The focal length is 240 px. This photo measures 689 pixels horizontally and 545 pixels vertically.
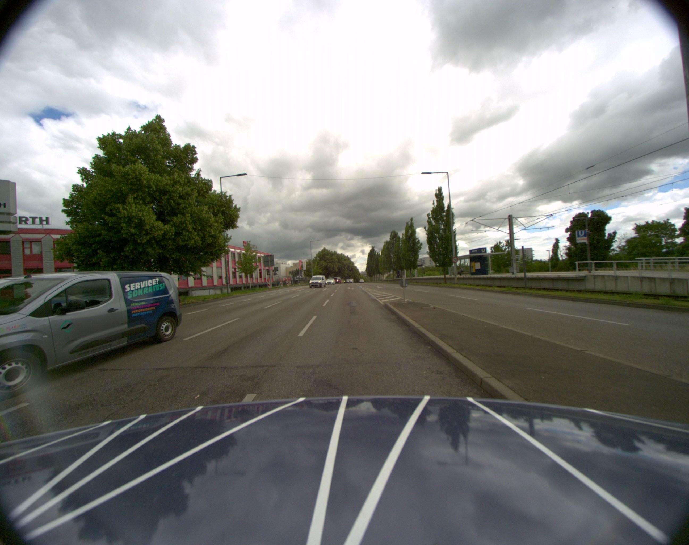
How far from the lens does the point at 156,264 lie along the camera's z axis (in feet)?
55.3

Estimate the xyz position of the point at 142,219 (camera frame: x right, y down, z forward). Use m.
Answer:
(-10.11, -2.76, 12.01)

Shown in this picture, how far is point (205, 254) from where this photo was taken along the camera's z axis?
19.4 metres

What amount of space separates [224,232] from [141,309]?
1404cm

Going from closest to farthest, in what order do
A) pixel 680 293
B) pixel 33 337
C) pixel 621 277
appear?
pixel 33 337, pixel 680 293, pixel 621 277

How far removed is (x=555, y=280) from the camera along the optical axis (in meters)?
19.2

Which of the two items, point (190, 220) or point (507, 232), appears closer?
point (190, 220)

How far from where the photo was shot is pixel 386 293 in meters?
19.2

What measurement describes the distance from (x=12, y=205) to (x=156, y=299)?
19.9 m

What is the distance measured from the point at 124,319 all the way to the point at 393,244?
147ft

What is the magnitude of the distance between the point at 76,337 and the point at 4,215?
21459mm

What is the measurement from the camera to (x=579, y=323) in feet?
22.9

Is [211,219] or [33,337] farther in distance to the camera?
[211,219]

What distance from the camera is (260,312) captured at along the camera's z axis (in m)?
11.5

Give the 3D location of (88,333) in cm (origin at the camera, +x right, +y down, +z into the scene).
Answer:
(-457, 103, 430)

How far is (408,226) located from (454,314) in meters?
29.1

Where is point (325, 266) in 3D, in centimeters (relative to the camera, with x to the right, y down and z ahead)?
(-621, -257, 7433)

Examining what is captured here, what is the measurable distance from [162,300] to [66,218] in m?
15.5

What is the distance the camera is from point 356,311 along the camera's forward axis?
1075 centimetres

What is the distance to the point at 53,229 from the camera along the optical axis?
2565cm

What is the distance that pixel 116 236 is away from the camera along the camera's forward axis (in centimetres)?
1338

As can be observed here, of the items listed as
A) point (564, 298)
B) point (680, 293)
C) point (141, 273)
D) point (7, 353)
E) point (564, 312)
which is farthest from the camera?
point (141, 273)

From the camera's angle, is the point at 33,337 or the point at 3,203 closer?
the point at 33,337
